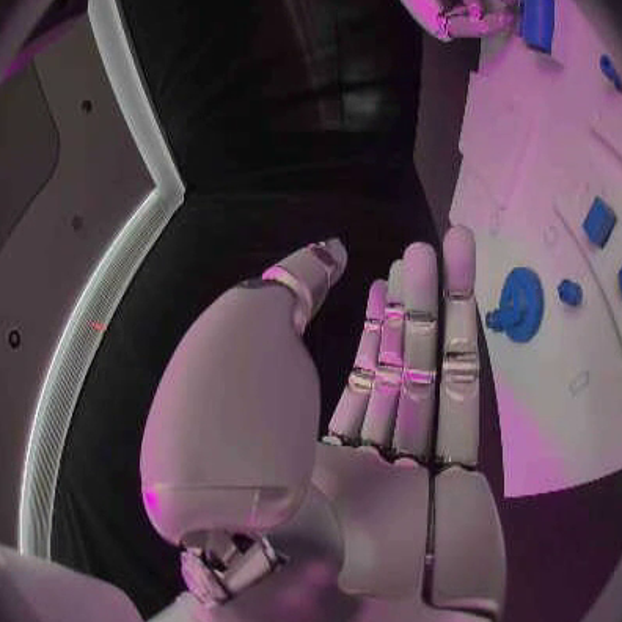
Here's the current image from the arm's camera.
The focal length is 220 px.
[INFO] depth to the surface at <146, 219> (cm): 128
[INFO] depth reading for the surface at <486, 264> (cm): 22
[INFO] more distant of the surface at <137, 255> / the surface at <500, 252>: surface at <137, 255>
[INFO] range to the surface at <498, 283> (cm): 19
